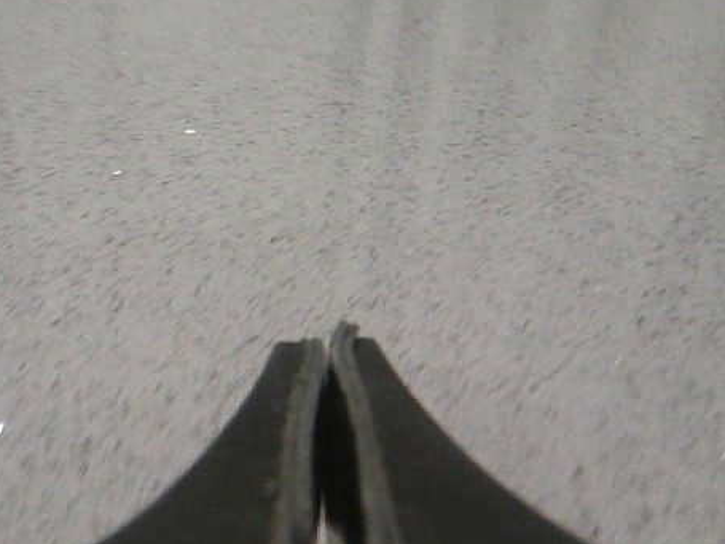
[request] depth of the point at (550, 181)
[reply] 36.6 cm
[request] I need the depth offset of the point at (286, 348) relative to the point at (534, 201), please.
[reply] -23.1 cm
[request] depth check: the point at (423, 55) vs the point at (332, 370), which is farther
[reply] the point at (423, 55)
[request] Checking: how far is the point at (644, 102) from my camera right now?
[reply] 44.2 cm
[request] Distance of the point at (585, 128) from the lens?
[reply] 41.2 cm
